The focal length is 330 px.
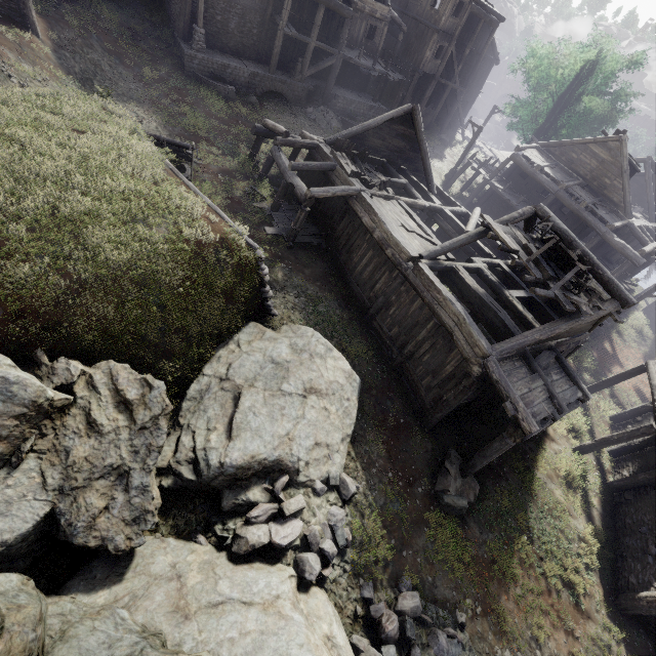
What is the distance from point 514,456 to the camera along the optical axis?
1318 centimetres

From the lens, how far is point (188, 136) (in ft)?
57.7

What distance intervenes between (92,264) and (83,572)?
6.20 metres

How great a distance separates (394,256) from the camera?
1323 cm

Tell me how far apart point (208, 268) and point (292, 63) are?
932 inches

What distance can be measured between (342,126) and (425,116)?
1192 centimetres

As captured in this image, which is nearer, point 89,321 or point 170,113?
point 89,321

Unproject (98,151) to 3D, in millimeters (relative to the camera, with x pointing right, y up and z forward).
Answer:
(-6395, 4936, 9156)

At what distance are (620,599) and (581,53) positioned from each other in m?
40.3

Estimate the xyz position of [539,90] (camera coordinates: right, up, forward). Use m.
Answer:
(20.37, 22.83, 31.56)

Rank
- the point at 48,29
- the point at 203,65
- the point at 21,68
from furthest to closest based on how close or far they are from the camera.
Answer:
the point at 203,65 > the point at 48,29 > the point at 21,68

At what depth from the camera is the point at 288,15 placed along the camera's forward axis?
20609mm

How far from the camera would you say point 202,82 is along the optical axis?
20297 millimetres

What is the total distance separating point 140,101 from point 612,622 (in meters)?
29.6

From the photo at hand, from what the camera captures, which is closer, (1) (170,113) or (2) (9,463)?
(2) (9,463)

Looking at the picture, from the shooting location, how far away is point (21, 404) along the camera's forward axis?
572cm

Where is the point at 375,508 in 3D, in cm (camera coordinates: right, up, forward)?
(142, -541, 980)

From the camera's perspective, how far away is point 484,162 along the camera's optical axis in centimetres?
2606

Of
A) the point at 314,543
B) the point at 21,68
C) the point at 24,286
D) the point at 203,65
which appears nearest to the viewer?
the point at 24,286

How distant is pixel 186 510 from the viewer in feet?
25.7

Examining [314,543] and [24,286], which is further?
[314,543]

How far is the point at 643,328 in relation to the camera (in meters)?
26.7

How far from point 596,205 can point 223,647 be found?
29.6m
